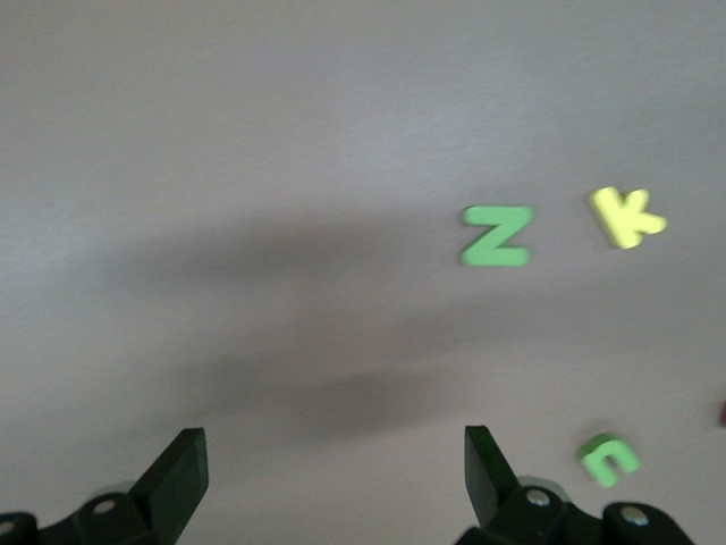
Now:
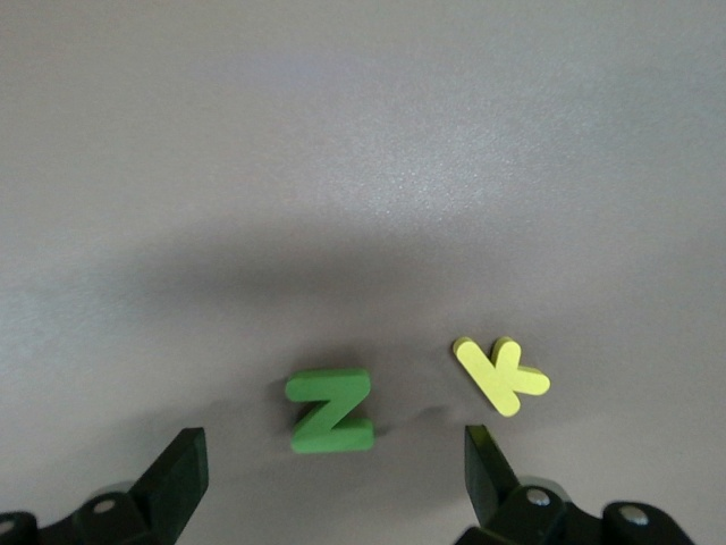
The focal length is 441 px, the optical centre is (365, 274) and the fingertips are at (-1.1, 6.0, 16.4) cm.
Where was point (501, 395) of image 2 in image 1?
[627, 232]
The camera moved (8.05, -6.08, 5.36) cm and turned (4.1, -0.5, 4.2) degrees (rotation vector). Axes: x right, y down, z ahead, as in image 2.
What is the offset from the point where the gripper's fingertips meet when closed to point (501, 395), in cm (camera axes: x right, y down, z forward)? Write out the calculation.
In image 1: (627, 232)
Lens distortion: small
With the camera's turn undone = (627, 232) rotated by (-4.1, 0.5, -4.2) degrees = (628, 244)
Shift in y = 244 - 395 = -151 px
Pixels from centre = 244 - 274 = -30 px
Depth = (focal length · move down - pixels from centre · move ahead) / shift = (441 · (-6.08) - (-30) · 5.36) / (-151) = (-2681.28 - (-160.8)) / (-151) = -2520.48 / (-151) = 16.7 cm
Right of the camera = (x - centre x) · depth / focal length = (501 - 365) · 16.7 / 441 = 5.2 cm
Down from the camera = (y - centre y) · depth / focal length = (395 - 274) · 16.7 / 441 = 4.6 cm
Offset = (right, down, depth) - fingertips = (5.2, 4.6, 16.7) - (-1.1, 6.0, 16.4) = (6.3, -1.4, 0.3) cm
If I closed now, would that point be between the fingertips? no
